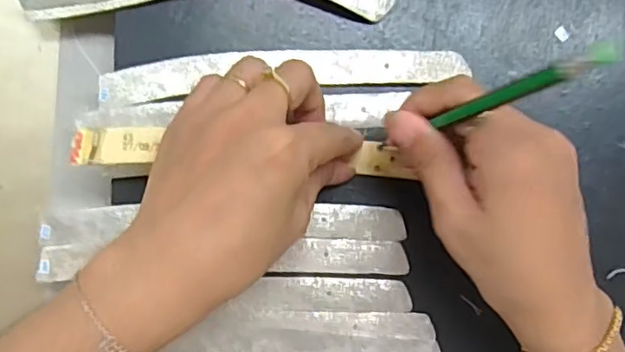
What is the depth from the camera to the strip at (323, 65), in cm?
31.7
